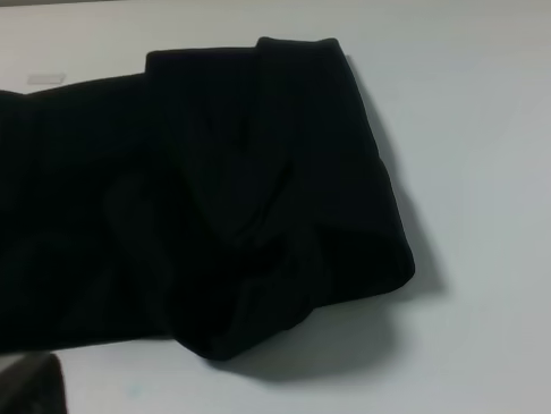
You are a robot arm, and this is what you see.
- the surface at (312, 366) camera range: 410 millimeters
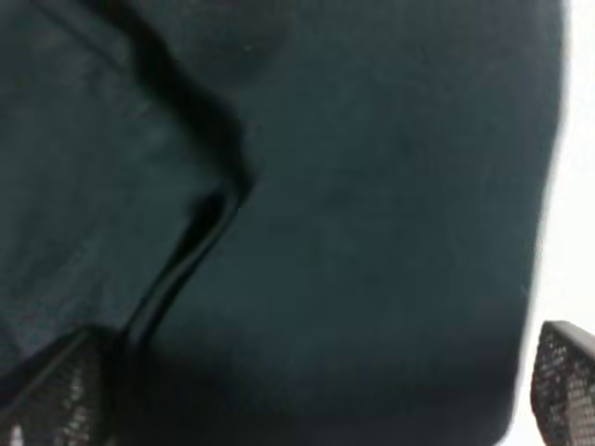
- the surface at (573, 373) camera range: 112 millimeters
